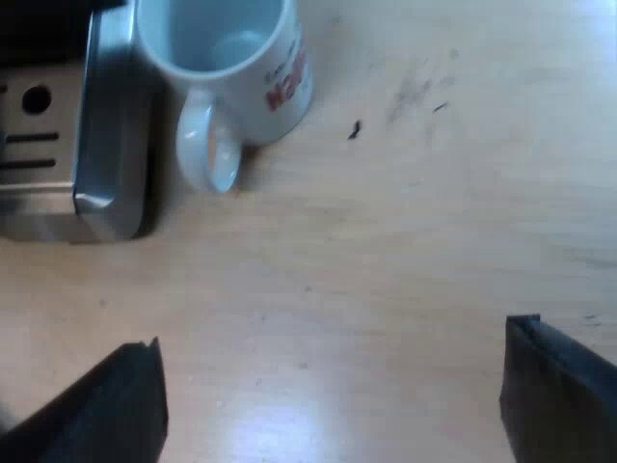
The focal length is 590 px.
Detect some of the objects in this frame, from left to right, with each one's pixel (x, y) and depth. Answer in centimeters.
1. silver metal coffee machine: [76, 90]; 34.9 cm
2. white mug: [243, 68]; 29.9 cm

